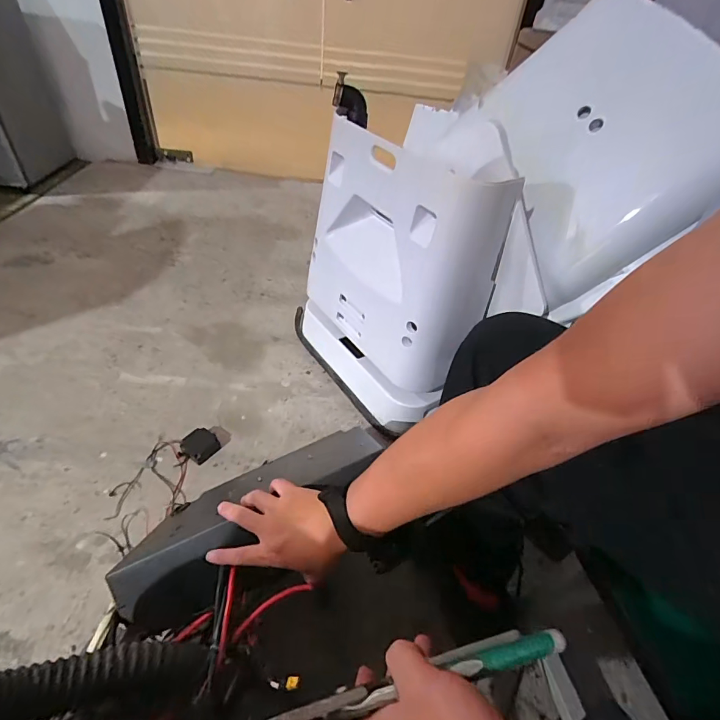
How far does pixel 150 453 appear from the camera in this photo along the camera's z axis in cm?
86.1

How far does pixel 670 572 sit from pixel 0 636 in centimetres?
90.2

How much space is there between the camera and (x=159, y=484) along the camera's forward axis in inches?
32.16

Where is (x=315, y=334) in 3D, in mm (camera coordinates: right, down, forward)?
(-115, -65, 1077)

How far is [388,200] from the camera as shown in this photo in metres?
0.75

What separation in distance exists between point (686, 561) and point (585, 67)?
73.5 centimetres

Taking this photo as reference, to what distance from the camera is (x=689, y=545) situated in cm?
44.7

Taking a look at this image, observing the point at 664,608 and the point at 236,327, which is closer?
the point at 664,608

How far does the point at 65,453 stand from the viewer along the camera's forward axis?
85.9 centimetres

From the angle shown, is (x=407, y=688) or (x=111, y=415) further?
(x=111, y=415)

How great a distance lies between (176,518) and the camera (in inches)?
25.72

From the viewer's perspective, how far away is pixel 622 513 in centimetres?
47.8

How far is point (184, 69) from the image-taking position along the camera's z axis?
2128 mm

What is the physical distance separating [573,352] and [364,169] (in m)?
0.61

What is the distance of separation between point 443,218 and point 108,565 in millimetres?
794

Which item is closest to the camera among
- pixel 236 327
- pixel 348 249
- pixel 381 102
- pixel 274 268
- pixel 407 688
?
pixel 407 688

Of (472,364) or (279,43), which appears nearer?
(472,364)

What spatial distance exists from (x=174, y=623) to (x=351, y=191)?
2.391 feet

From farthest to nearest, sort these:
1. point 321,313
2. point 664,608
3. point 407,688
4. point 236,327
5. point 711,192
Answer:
1. point 236,327
2. point 321,313
3. point 711,192
4. point 664,608
5. point 407,688

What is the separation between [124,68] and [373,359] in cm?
198.3

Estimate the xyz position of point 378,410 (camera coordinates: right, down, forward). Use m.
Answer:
(0.042, 0.114, 0.941)

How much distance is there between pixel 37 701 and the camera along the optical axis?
0.33 meters

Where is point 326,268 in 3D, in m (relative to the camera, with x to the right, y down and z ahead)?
(-0.075, -0.207, 0.949)
